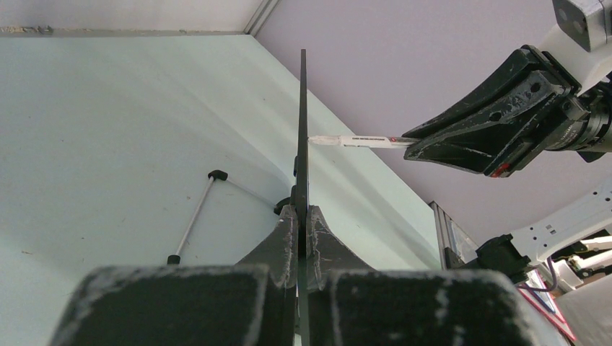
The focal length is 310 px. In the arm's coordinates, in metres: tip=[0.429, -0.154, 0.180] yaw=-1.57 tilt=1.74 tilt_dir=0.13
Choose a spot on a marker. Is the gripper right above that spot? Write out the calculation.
Marker: at (343, 140)
Spot straight below the gripper: below the image
Gap right in the image ≈ 0.055 m
Gap up in the image ≈ 0.139 m
Image right, in the arm's axes = (cos(yaw), sin(yaw)) = (cos(-1.57), sin(-1.57)) = (0.001, -1.000)
Image up, in the arm's axes = (-sin(yaw), cos(yaw)) = (1.000, 0.001)
Move = gap right × image right + gap up × image up = 0.055 × (0.001, -1.000) + 0.139 × (1.000, 0.001) = (0.139, -0.055) m
Target = tip + move = (0.429, -0.154) + (0.139, -0.055) = (0.568, -0.209) m
Distance to move = √(0.139² + (-0.055)²) = 0.149 m
Lined up (within 0.02 m)? 0.149 ≥ 0.02, so no
